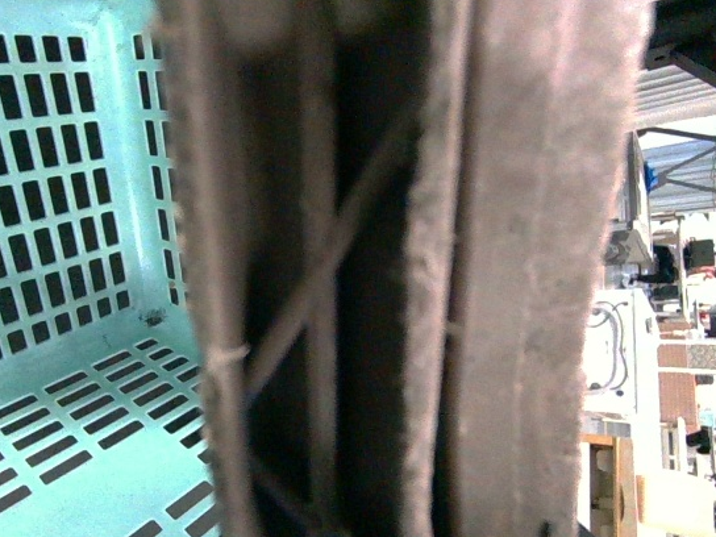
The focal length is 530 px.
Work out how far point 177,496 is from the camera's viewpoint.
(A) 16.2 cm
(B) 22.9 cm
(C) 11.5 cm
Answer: (B)
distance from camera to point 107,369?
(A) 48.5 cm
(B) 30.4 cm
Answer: (B)
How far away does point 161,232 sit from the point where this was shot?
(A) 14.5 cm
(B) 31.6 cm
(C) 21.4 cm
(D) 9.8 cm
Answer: (B)
